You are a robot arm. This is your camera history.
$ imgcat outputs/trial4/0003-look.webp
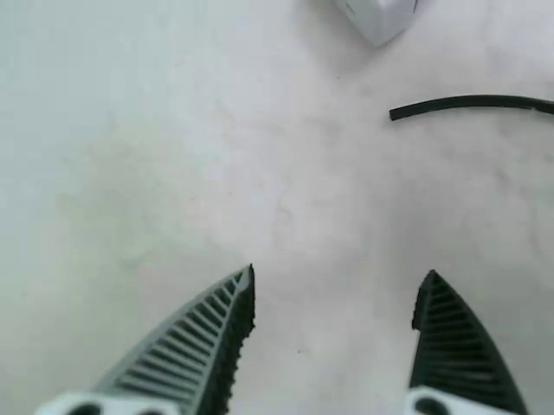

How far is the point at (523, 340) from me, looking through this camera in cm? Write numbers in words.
Fourteen centimetres
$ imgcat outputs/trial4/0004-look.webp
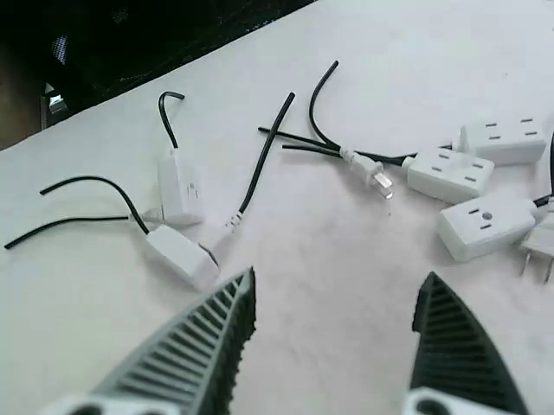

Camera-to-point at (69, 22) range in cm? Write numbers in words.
Fifty-seven centimetres
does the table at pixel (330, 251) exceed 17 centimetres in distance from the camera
Yes
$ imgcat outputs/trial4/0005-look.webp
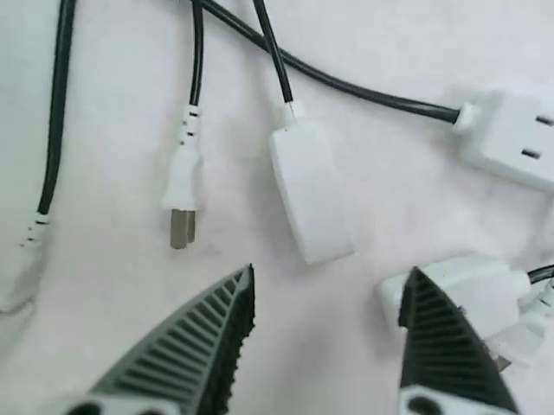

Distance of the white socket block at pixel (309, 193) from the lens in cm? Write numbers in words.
Fourteen centimetres
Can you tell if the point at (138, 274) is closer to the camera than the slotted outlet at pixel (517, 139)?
No
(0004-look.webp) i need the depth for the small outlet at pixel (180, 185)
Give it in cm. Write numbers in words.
Twenty-nine centimetres
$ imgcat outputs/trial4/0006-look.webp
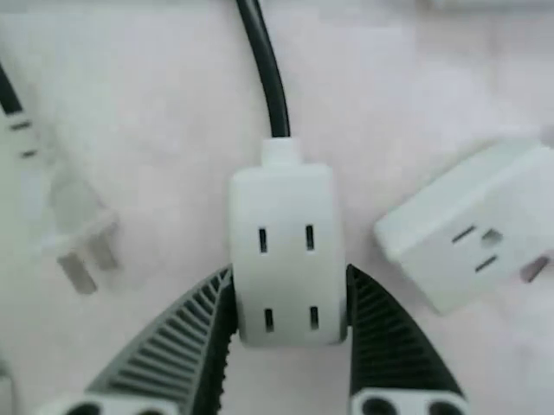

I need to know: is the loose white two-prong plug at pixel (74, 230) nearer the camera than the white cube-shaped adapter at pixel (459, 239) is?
No
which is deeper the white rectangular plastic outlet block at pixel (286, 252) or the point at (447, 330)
The point at (447, 330)
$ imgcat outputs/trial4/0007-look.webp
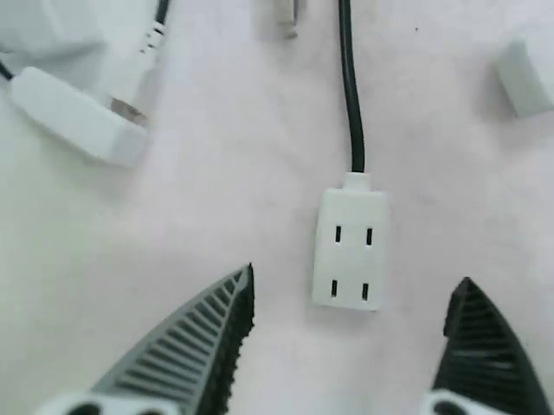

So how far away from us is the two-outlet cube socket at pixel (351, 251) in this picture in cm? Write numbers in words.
Sixteen centimetres
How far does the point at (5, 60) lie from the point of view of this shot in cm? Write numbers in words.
Nineteen centimetres
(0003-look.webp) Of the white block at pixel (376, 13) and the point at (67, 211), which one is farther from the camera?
The point at (67, 211)
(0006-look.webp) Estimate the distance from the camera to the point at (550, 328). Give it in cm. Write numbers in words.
Fourteen centimetres
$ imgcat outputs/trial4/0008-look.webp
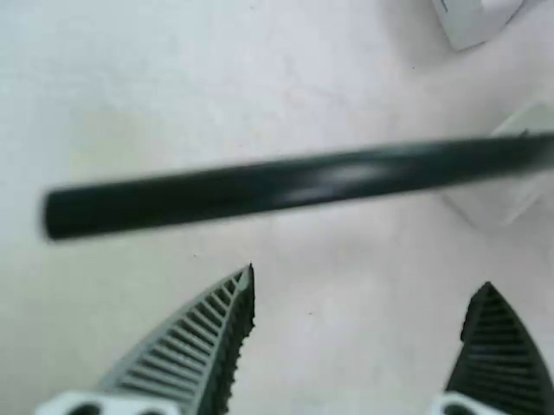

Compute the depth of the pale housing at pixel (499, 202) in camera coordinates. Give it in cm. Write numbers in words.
Fifteen centimetres
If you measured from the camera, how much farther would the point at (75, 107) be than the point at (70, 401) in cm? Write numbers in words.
Thirteen centimetres
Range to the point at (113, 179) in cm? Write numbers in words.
Nineteen centimetres
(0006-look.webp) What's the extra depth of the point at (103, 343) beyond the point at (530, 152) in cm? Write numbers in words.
Five centimetres
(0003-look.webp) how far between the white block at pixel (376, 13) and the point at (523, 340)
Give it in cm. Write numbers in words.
Thirteen centimetres
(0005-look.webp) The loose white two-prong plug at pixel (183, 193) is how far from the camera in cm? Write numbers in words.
Fifteen centimetres
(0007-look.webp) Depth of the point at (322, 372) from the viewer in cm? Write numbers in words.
Eighteen centimetres
